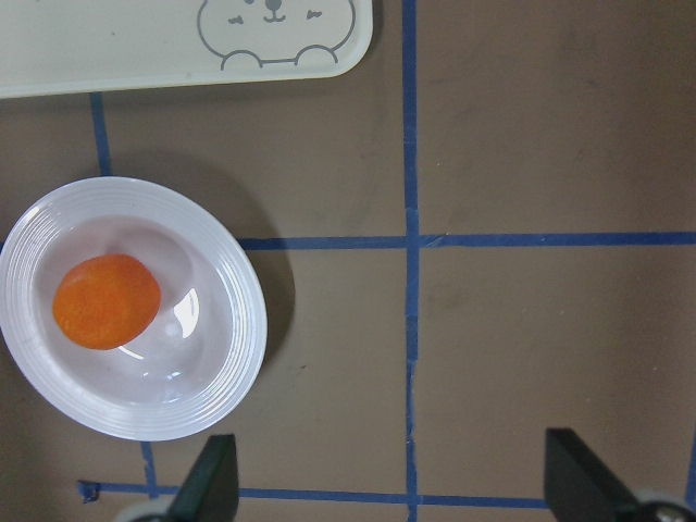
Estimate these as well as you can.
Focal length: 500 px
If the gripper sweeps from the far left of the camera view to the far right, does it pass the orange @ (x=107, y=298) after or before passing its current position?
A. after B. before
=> B. before
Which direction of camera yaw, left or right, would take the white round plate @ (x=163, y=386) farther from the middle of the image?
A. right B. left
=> A. right
